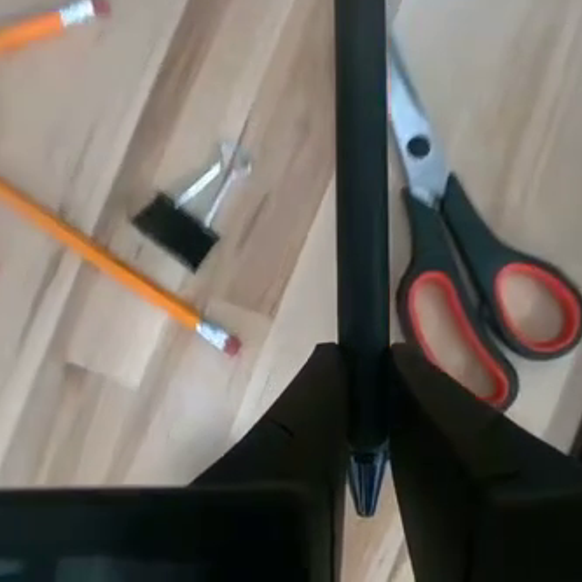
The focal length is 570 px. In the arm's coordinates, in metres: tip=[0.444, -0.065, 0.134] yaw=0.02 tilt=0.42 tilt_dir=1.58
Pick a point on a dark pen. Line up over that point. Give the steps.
Dark pen: at (360, 215)
Spot straight below the gripper: (341, 331)
Offset right in the picture ~ -0.002 m
Offset up in the picture ~ 0.027 m
Picture right, in the arm's axes = (cos(yaw), sin(yaw)) = (cos(0.02), sin(0.02)) = (1.000, 0.020)
Picture up, in the arm's axes = (-sin(yaw), cos(yaw)) = (-0.020, 1.000)
Move = offset right * picture right + offset up * picture up = -0.002 * (1.000, 0.020) + 0.027 * (-0.020, 1.000) = (-0.003, 0.027) m
Target = tip + move = (0.444, -0.065) + (-0.003, 0.027) = (0.441, -0.038) m
Length of the move = sqrt((-0.003)**2 + 0.027**2) = 0.027 m
Lined up before moving (within 0.02 m)? 0.027 >= 0.02, so no
